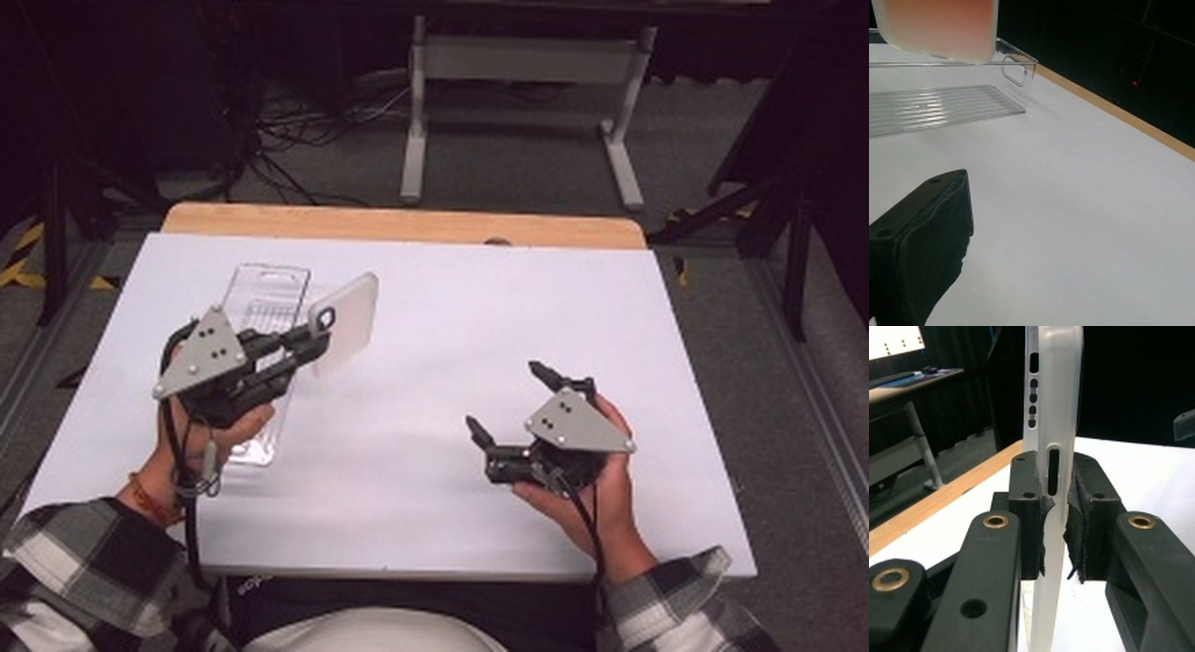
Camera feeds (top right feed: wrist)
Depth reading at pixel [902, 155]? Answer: Seen from the camera, pixel [902, 155] lies at a depth of 29.4 centimeters.
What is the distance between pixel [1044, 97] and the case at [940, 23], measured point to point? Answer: Measured in 3D, the distance from pixel [1044, 97] to the case at [940, 23] is 29.9 centimeters.
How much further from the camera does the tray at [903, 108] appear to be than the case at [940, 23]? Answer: Subtracting the depth of the case at [940, 23] from that of the tray at [903, 108] gives 16.1 centimeters.
